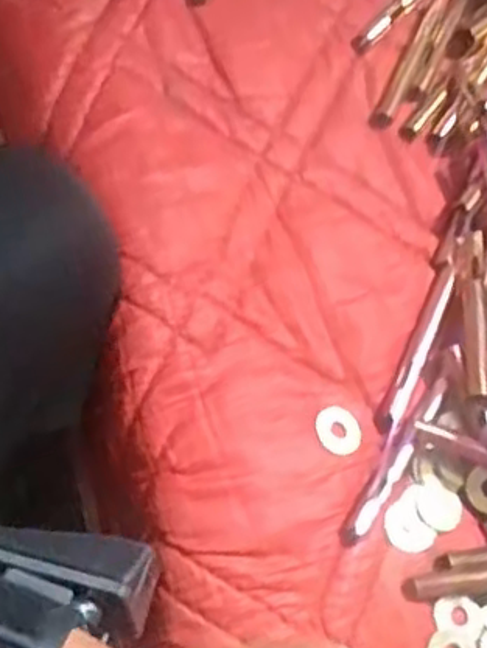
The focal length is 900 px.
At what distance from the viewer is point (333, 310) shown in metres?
0.43

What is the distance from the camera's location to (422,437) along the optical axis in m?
0.41

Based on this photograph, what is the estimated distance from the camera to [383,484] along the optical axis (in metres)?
0.40

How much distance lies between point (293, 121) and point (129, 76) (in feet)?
0.28

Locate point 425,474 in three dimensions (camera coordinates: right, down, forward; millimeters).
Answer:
(79, 67, 409)

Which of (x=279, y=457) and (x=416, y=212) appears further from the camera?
(x=416, y=212)

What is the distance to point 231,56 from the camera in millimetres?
458

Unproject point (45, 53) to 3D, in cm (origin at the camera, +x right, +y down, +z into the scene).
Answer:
(-9.7, -13.2, 43.6)

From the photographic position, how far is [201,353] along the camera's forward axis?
399 mm

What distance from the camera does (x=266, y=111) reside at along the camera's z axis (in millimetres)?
459

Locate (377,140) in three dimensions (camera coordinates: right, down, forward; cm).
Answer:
(6.6, -9.3, 47.5)

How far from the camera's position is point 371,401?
1.379 feet

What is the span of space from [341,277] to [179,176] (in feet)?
0.30

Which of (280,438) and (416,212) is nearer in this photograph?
(280,438)

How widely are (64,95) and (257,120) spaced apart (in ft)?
0.32

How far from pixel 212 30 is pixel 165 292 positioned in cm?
14.7

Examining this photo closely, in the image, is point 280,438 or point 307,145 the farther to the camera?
point 307,145

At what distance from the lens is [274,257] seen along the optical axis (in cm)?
43.2

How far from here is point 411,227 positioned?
46.4 cm

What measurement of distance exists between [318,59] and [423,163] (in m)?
0.08

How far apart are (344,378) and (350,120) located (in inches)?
5.50
